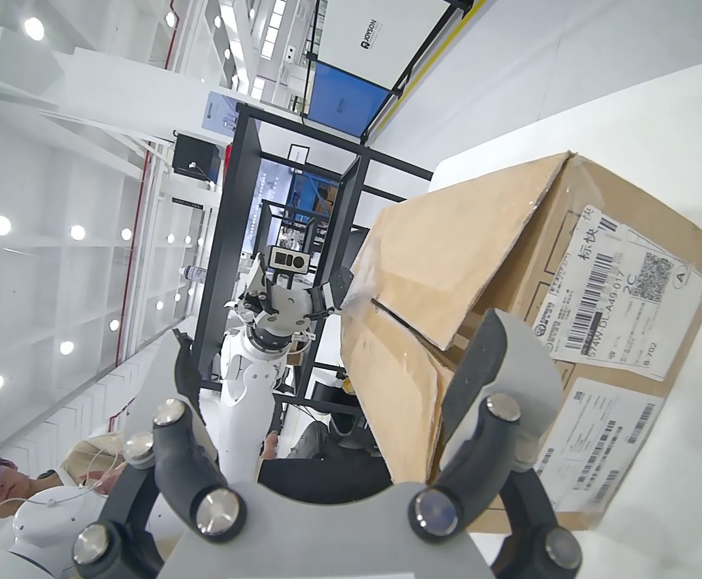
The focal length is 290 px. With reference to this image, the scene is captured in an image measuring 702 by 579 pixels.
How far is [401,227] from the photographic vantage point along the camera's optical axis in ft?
1.058

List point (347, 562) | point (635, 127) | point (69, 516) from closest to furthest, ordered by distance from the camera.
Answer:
point (347, 562) → point (635, 127) → point (69, 516)

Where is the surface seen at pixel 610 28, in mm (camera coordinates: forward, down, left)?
(973, -941, -931)

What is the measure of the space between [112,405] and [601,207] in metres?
5.900

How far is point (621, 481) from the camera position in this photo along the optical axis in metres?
0.208

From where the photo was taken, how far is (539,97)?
4.167 feet

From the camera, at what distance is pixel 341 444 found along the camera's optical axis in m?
1.289

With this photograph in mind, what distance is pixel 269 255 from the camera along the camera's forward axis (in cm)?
43.0

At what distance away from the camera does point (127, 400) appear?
14.514ft

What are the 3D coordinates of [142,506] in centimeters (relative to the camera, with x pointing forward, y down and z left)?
(6.6, 5.3, 5.1)

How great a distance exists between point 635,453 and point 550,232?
0.190 m

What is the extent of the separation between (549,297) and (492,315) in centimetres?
9.6

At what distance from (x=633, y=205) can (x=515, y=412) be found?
0.172 m

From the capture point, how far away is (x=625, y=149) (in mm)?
271

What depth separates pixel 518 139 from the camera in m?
0.421

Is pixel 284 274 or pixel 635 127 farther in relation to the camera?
pixel 284 274

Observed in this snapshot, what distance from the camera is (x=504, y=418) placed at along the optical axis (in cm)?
6.8

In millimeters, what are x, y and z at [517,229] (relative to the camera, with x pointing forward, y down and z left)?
(155, -30, -87)

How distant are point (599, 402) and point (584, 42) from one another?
1565 millimetres

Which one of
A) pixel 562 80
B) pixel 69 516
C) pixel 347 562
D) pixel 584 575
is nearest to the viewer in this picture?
pixel 347 562

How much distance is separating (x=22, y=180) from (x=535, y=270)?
495.5 centimetres

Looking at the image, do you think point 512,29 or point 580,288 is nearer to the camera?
point 580,288

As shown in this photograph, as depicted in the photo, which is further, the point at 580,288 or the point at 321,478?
the point at 321,478
